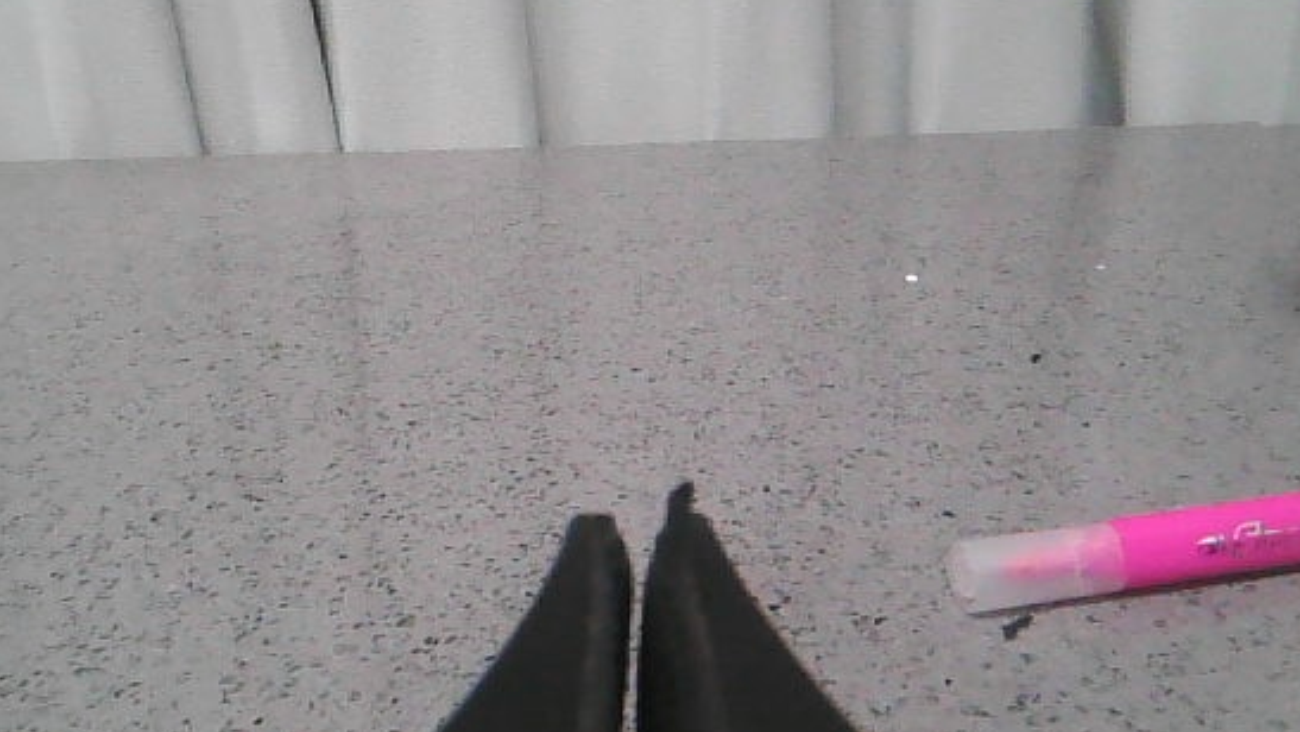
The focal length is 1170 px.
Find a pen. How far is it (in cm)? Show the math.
Position in the image: (1206, 540)
Endpoints: (1170, 512), (1181, 584)
Span in the image = √((1181 - 1170)² + (584 - 512)²) = 73 px
Physical span ≈ 1.6 cm
Depth = focal length × physical span / span in the image = 1170 × 1.6 / 73 = 25.6 cm
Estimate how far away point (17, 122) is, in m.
0.632
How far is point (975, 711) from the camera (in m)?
0.232
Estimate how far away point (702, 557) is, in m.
0.101
